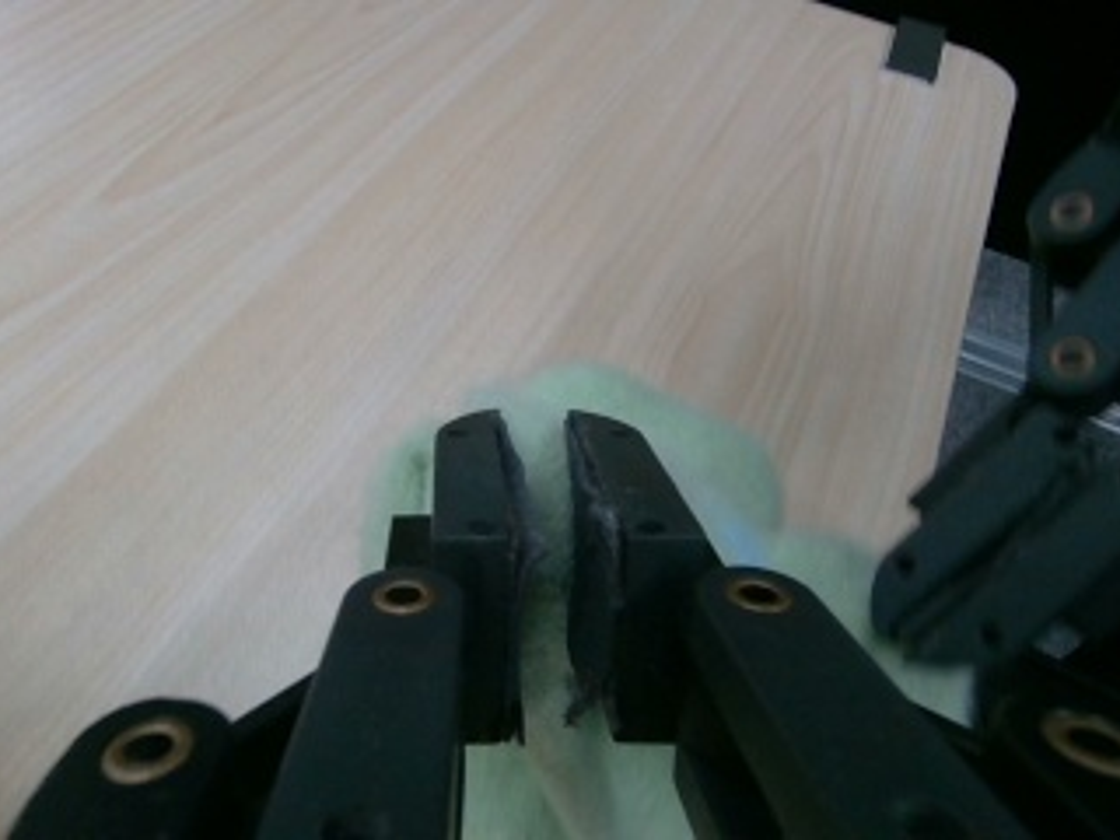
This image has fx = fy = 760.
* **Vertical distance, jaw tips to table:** 6.9 centimeters
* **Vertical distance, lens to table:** 16.6 centimeters
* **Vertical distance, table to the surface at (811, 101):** 0.0 centimeters
